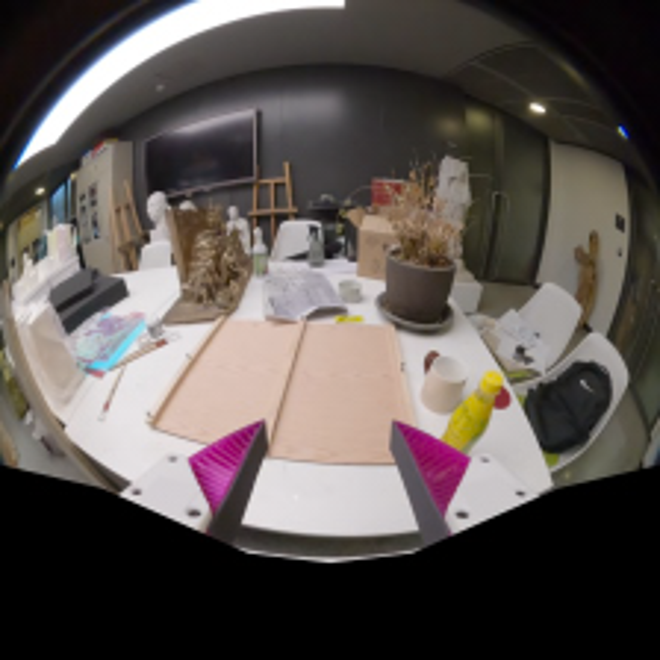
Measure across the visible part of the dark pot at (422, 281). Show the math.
Actual size ≈ 19.1 cm
Opposite edges: (386, 282), (447, 297)
Size in pixels = sqrt((447 - 386)^2 + (297 - 282)^2) = 63 px
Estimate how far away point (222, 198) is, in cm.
243.4
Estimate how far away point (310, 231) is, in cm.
115.8
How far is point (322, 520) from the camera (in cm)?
32.4
